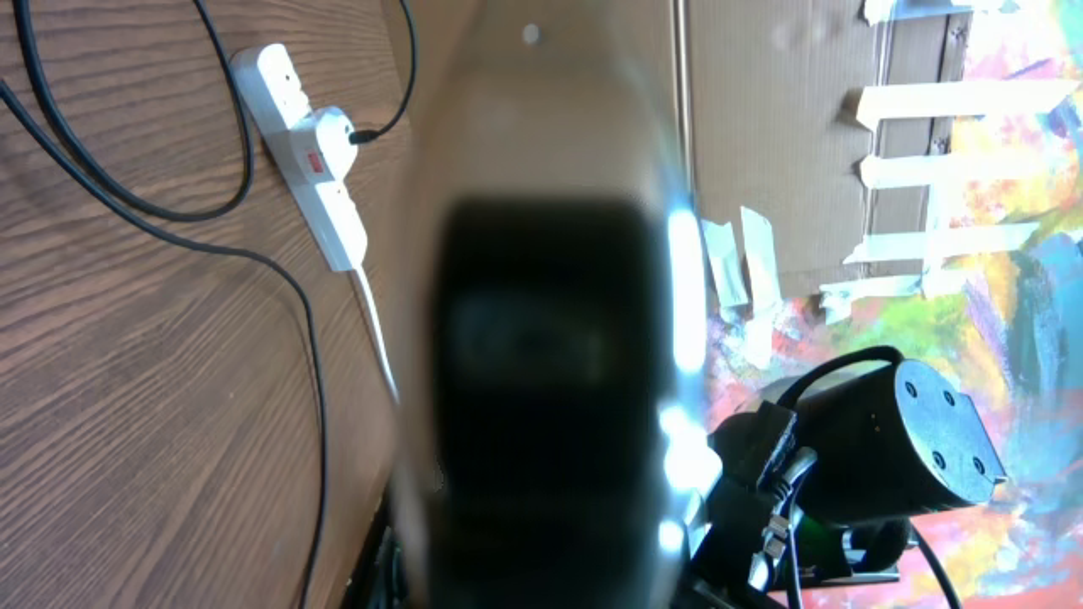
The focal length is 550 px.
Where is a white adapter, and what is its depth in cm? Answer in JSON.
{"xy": [307, 136], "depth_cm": 43.9}
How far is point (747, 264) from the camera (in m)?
1.008
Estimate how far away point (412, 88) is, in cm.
85.8
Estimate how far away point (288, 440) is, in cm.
42.5
